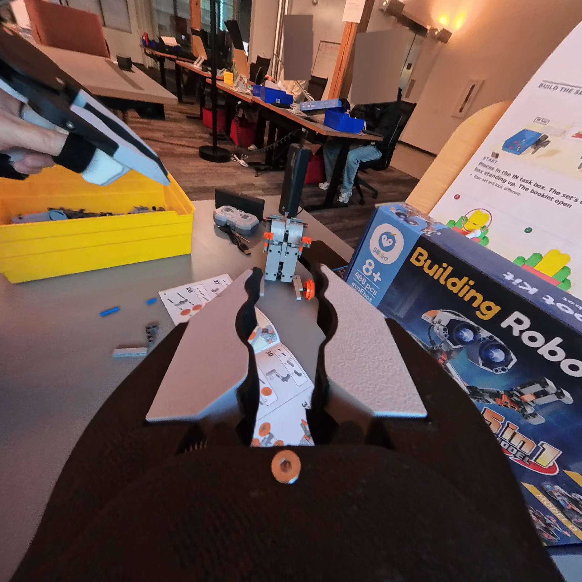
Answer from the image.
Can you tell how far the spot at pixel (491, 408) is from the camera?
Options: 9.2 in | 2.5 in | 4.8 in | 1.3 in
9.2 in
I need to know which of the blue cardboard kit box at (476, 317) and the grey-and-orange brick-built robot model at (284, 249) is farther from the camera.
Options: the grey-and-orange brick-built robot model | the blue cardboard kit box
the grey-and-orange brick-built robot model
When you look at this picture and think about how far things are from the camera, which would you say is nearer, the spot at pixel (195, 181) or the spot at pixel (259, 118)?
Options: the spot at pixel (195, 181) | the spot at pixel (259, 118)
the spot at pixel (195, 181)
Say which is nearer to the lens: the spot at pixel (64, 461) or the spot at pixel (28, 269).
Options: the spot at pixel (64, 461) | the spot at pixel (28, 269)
the spot at pixel (64, 461)
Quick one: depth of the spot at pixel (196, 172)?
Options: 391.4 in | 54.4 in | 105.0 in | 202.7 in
105.0 in
